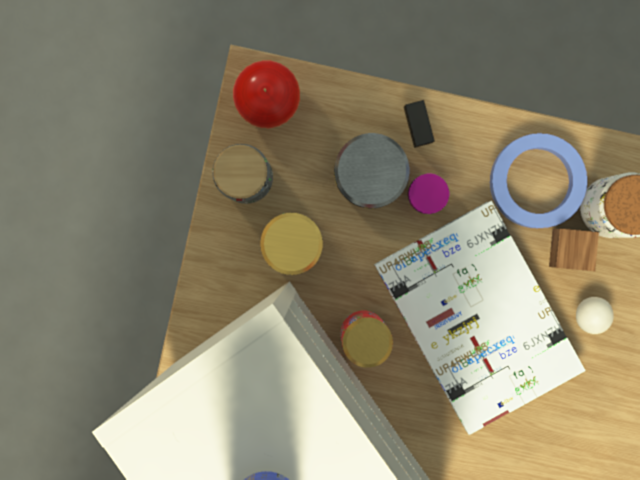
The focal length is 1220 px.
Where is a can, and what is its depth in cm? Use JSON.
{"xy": [371, 170], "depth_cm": 138.0}
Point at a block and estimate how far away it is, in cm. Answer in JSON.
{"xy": [419, 123], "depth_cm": 138.5}
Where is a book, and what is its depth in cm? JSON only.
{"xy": [479, 317], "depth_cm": 137.9}
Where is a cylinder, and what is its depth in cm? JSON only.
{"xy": [428, 194], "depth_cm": 139.1}
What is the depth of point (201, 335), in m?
1.415
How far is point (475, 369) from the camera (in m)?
1.379
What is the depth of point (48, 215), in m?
2.359
